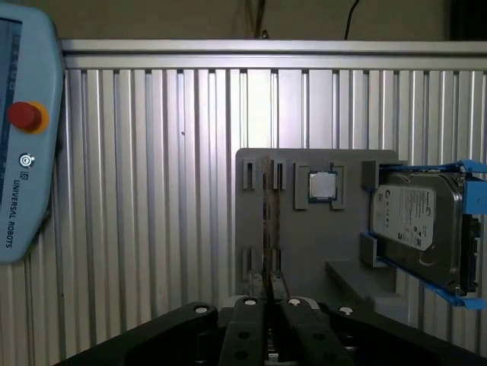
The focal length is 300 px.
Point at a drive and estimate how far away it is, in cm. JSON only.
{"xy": [418, 229], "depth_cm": 28.3}
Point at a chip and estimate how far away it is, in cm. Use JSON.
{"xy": [322, 185], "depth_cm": 36.6}
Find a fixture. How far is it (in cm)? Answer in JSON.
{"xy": [305, 244], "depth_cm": 38.1}
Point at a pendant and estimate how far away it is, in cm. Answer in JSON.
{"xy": [16, 129], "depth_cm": 33.9}
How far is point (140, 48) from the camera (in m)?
0.369
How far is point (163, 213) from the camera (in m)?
0.382
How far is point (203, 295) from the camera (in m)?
0.388
